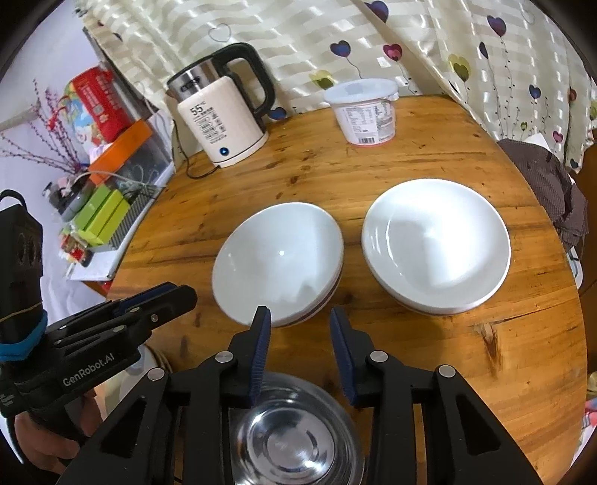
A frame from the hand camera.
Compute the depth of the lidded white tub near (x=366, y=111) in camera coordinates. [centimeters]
I'd estimate 26.2 cm.
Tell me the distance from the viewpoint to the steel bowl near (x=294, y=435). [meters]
Depth: 0.142 m.
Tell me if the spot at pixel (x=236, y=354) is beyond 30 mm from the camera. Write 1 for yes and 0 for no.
1
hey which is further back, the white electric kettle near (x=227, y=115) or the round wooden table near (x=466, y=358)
It's the white electric kettle.
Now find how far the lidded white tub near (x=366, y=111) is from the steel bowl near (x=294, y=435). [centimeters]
Estimated: 37.5 cm.
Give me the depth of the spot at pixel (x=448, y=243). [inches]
Estimated at 6.4 in.
